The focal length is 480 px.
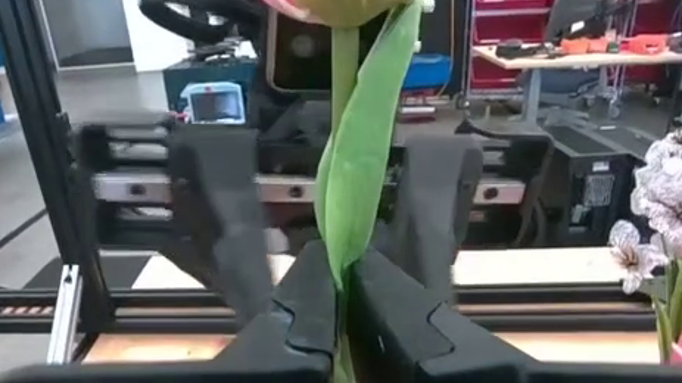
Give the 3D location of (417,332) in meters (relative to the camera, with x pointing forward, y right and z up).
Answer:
(0.067, 0.010, -0.019)

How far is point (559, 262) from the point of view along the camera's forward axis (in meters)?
0.702

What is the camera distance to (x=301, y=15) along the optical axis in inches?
3.42

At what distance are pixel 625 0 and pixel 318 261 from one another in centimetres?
390.1

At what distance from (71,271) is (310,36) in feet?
1.689

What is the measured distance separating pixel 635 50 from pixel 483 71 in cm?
134.6

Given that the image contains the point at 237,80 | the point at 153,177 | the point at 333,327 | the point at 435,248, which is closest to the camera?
the point at 333,327

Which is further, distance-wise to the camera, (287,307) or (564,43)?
(564,43)

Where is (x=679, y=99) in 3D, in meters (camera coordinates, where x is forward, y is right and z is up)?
(3.577, 2.397, 0.660)

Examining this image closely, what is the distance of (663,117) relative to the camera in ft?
11.668

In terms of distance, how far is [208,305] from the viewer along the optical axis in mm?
620

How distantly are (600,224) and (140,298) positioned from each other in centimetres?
195.4

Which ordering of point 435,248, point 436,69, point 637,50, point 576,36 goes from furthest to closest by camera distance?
1. point 436,69
2. point 576,36
3. point 637,50
4. point 435,248

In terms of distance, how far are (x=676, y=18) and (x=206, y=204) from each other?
439.3 cm

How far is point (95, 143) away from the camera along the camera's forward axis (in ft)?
0.545

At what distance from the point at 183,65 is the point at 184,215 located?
249.9 cm

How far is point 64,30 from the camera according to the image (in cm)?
429.5

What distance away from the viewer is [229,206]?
13.5 cm

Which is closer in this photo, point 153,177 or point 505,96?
point 153,177

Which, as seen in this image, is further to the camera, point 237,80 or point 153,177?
point 237,80

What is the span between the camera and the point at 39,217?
276.5cm

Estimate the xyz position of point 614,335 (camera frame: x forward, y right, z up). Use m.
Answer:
(0.583, 0.316, -0.166)

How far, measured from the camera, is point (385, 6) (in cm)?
8.4
